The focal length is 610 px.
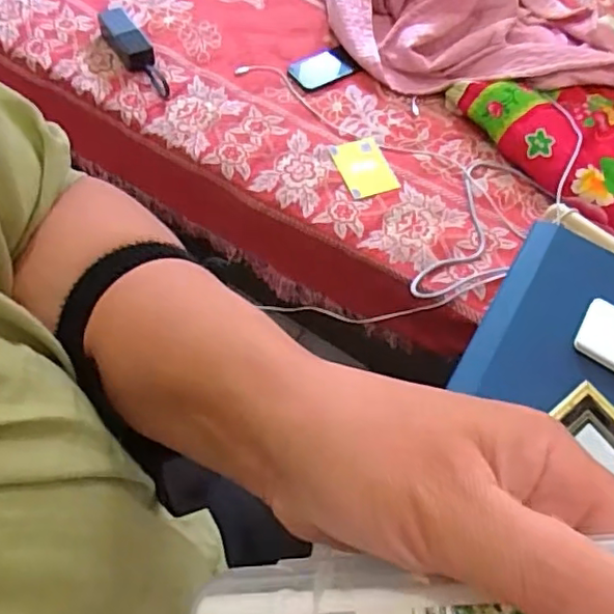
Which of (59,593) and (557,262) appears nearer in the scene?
(59,593)

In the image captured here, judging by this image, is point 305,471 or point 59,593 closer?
point 305,471

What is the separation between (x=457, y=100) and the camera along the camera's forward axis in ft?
4.206

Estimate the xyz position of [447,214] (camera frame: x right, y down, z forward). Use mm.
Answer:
(270, -185, 1128)

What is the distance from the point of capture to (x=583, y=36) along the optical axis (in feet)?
4.363

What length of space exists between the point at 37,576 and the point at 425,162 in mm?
1128

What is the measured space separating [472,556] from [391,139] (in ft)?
3.843

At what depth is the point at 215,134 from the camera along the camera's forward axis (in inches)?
47.64

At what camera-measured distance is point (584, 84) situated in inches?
49.88

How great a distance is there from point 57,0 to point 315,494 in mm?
1547

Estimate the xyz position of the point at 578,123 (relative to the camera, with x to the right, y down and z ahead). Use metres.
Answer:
(0.575, -0.393, 1.200)

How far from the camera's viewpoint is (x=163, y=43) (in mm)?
1351

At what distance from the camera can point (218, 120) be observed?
1.231 m

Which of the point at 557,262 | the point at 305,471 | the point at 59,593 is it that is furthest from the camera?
the point at 557,262

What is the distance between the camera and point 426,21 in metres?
1.317

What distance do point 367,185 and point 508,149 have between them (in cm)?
31.1

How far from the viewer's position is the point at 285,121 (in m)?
1.238

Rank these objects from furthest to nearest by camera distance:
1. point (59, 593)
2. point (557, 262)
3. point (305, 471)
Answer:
point (557, 262), point (59, 593), point (305, 471)

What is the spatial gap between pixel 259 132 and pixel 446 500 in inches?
45.17

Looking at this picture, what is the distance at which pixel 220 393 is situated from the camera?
202mm

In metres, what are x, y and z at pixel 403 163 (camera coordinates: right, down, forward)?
(0.202, -0.302, 1.208)

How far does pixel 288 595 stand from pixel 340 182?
1027mm
